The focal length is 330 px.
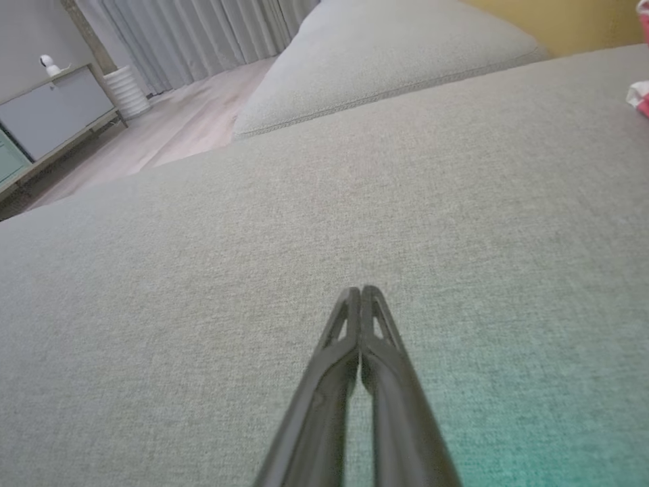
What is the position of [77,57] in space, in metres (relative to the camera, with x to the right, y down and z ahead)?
(-1.890, -1.422, 2.779)

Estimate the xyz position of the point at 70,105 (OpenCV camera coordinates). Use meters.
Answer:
(-1.639, -0.888, 2.342)

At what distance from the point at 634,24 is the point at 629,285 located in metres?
0.504

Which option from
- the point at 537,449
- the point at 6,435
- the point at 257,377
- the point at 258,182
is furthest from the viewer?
the point at 258,182

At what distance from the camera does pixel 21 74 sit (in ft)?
7.716

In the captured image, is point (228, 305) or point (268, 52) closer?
point (228, 305)

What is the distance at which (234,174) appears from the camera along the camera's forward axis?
30.6cm

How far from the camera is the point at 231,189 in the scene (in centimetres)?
28.3

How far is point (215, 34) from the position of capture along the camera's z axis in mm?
3255

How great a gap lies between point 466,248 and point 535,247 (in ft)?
0.099

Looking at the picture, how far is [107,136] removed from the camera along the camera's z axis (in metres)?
2.747

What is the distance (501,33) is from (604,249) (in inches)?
21.49

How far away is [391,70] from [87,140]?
2.994 meters

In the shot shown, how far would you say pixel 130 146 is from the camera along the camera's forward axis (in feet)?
7.507

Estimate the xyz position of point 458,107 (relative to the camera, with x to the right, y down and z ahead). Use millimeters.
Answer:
(111, -113, 277)

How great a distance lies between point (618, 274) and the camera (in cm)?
12.3

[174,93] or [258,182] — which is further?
[174,93]

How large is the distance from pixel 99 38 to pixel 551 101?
12.130ft

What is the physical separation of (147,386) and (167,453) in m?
0.038

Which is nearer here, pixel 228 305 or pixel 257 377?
pixel 257 377

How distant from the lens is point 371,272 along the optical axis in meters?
0.164

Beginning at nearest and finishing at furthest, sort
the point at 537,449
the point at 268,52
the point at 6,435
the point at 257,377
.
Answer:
1. the point at 537,449
2. the point at 257,377
3. the point at 6,435
4. the point at 268,52

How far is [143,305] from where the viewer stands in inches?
8.15
